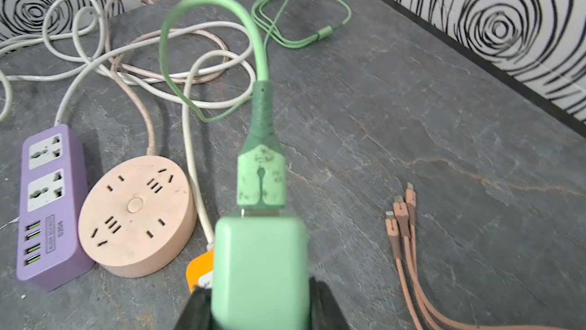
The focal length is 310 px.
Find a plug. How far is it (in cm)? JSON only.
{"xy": [54, 260], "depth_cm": 25.1}
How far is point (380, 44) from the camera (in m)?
0.417
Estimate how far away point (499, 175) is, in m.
0.284
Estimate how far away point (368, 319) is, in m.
0.228
